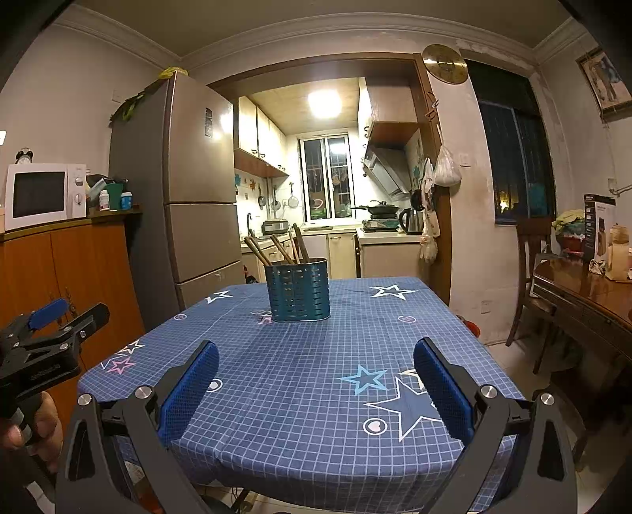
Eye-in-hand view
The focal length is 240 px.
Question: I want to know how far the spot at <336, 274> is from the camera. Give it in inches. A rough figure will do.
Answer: Estimated at 129 in.

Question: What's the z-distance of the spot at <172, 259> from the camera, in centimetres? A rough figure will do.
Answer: It's 92 cm away.

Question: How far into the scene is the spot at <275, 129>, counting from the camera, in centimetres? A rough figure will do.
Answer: Approximately 278 cm.

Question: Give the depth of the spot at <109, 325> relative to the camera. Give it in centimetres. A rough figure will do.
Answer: About 74 cm.

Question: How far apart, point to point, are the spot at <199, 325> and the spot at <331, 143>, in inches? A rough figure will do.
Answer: 140 in

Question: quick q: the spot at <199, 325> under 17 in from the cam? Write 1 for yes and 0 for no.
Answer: 0

